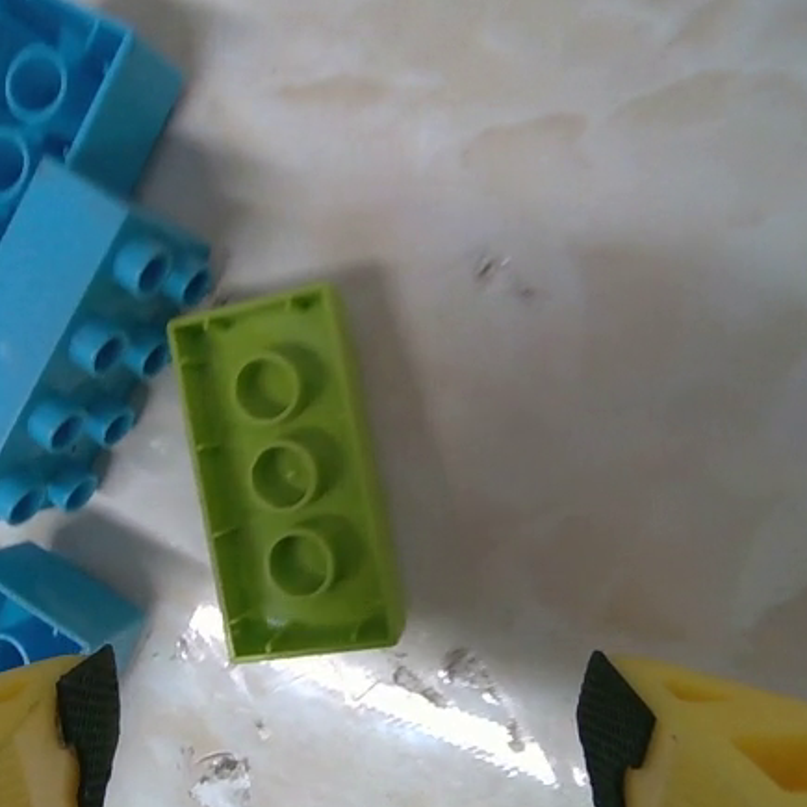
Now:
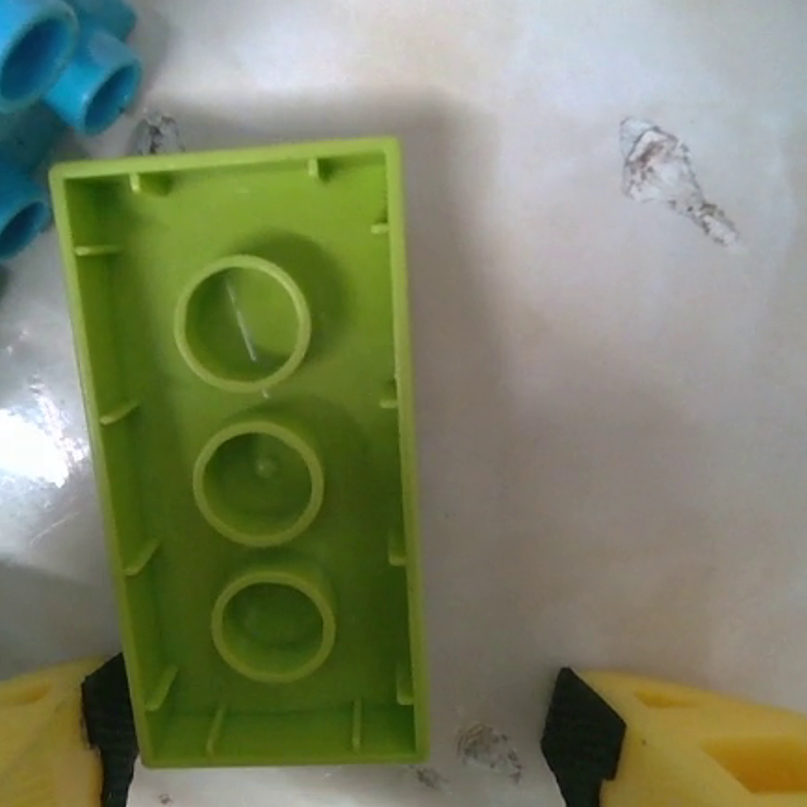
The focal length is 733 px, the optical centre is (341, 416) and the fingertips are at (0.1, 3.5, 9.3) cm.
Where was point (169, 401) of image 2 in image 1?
[234, 439]
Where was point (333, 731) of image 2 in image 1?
[340, 633]
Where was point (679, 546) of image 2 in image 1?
[562, 504]
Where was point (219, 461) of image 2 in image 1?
[261, 466]
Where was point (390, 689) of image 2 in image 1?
[377, 608]
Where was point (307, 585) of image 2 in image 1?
[314, 535]
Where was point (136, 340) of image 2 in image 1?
[215, 407]
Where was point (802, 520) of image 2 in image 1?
[641, 477]
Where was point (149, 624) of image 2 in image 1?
[231, 569]
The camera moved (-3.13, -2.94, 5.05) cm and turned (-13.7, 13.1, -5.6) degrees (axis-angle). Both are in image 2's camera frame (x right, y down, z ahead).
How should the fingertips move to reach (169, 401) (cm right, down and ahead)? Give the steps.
Same point in image 1: (234, 439)
Lens distortion: small
Corrected for the turn = (234, 439) rotated by (13.7, -13.1, 5.6) degrees = (55, 236)
Shift in y = 236 − 401 = -165 px
Pixels from centre = 236 − 416 = -180 px
Depth = (focal length × move down − pixels from centre × move ahead) ÷ shift = (733 × (-2.94) − (-180) × 5.05) ÷ (-165) = (-2155.02 − (-909)) ÷ (-165) = -1246.02 ÷ (-165) = 7.6 cm
Right of the camera = (x − centre x) × depth ÷ focal length = (169 − 341) × 7.6 ÷ 733 = -1.8 cm
Down from the camera = (y − centre y) × depth ÷ focal length = (401 − 416) × 7.6 ÷ 733 = -0.2 cm
From the fingertips = (right, down, depth) − fingertips = (-1.8, -0.2, 7.6) − (0.1, 3.5, 9.3) = (-1.9, -3.7, -1.7) cm
Between the fingers? no
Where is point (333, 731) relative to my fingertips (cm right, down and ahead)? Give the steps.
Same point in image 1: (340, 633)
Lens distortion: small
Corrected for the turn = (340, 633) rotated by (13.7, -13.1, 5.6) degrees = (160, 445)
Shift in y = 445 − 731 = -286 px
Pixels from centre = 445 − 416 = 29 px
Depth = (focal length × move down − pixels from centre × move ahead) ÷ shift = (733 × (-2.94) − 29 × 5.05) ÷ (-286) = (-2155.02 − 146.45) ÷ (-286) = -2301.47 ÷ (-286) = 8.0 cm
Right of the camera = (x − centre x) × depth ÷ focal length = (333 − 341) × 8.0 ÷ 733 = -0.1 cm
Down from the camera = (y − centre y) × depth ÷ focal length = (731 − 416) × 8.0 ÷ 733 = 3.4 cm
From the fingertips = (right, down, depth) − fingertips = (-0.1, 3.4, 8.0) − (0.1, 3.5, 9.3) = (-0.2, -0.1, -1.3) cm
Between the fingers? yes
